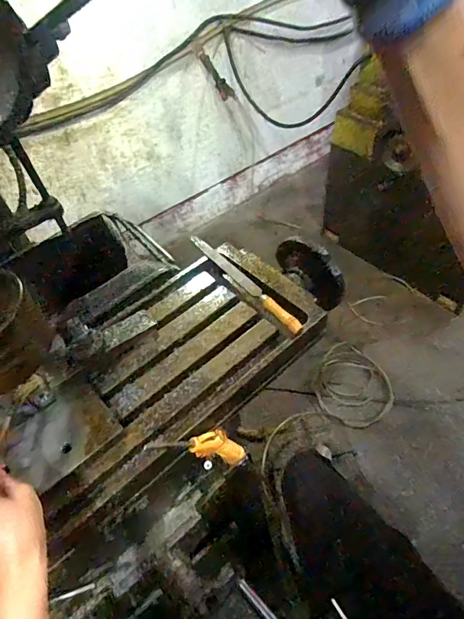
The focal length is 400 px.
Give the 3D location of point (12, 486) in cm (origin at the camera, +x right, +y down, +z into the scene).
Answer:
(-21.1, 17.1, 38.6)

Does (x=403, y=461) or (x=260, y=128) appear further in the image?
(x=260, y=128)

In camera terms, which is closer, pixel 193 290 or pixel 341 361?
pixel 193 290

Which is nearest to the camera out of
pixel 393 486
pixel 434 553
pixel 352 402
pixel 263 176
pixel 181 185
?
pixel 434 553

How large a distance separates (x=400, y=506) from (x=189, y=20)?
1.820 metres

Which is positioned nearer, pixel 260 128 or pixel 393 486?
pixel 393 486

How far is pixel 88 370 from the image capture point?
0.554m

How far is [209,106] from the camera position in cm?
173.4

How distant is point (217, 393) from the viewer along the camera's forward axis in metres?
0.553

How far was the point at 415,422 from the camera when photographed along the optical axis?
1414 mm

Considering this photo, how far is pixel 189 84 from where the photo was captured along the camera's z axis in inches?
64.60

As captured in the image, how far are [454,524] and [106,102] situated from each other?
1806 mm

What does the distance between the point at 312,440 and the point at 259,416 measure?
0.334 metres

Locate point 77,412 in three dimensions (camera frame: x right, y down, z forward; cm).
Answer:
(-19.3, 12.9, 50.2)

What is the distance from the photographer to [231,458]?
58.5cm

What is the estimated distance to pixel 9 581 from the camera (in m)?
0.340

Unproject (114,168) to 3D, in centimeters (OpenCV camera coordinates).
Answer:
(-48.1, -57.4, 163.6)

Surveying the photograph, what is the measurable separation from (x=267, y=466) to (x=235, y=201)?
1461 millimetres

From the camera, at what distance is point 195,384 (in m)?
0.550

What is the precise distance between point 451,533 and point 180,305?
1.117 metres

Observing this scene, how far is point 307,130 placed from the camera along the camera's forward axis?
241.0 centimetres

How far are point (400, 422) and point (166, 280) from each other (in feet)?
3.701

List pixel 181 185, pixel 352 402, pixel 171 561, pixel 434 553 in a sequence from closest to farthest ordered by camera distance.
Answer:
pixel 171 561, pixel 434 553, pixel 352 402, pixel 181 185
